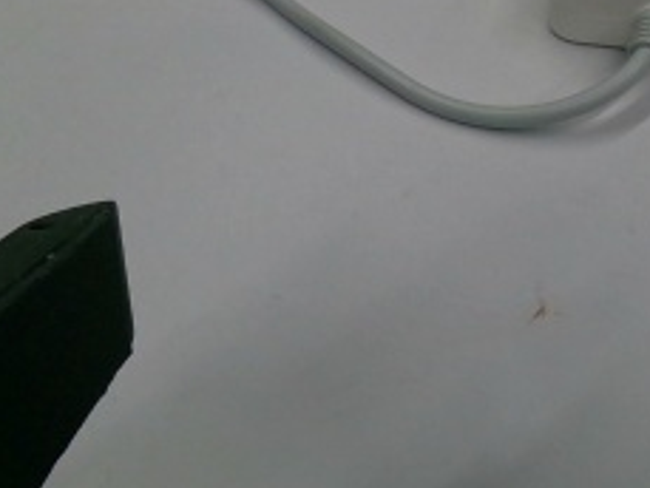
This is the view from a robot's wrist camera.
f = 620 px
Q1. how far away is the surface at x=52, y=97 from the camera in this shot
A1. 256 mm

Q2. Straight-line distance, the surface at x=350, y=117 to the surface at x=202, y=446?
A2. 118 mm

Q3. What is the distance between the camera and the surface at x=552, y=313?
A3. 169 mm

